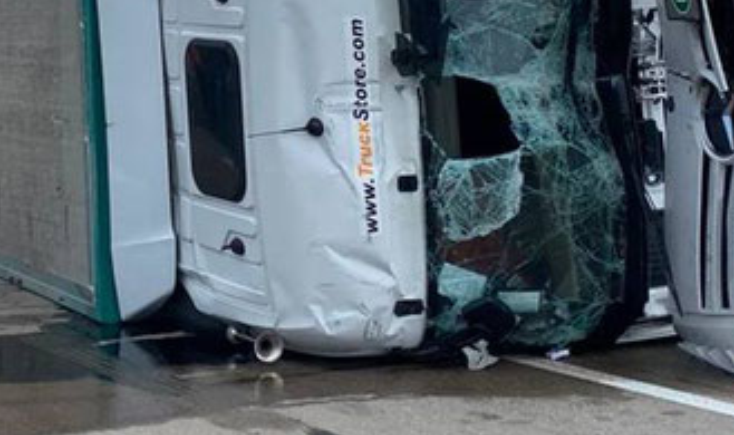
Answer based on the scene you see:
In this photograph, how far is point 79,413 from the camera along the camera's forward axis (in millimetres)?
6820

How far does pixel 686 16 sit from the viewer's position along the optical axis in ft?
23.4

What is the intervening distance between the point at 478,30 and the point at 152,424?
7.66ft

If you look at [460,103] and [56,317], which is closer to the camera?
[460,103]

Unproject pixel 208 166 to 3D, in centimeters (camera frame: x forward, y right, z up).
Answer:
(776, -78, 25)

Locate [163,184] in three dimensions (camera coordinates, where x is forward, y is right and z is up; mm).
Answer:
(8028, -1037, 170)

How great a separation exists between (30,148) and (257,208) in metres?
2.20

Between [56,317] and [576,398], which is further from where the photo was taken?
[56,317]

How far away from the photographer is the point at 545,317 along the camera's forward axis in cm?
758

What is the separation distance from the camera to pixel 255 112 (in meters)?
7.35

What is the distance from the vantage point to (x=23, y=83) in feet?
29.8

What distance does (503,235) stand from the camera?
7.41 meters

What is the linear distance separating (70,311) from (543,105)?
313 cm

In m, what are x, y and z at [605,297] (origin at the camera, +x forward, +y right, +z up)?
(7.61, 1.13, -0.38)

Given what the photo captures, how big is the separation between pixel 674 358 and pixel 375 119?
192 cm

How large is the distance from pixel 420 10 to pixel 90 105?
6.78 feet

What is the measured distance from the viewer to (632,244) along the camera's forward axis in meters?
7.59

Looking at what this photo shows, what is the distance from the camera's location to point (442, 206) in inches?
288

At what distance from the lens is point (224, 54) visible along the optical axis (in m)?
7.53

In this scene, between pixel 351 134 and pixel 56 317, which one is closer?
pixel 351 134

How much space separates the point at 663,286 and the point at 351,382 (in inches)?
65.5
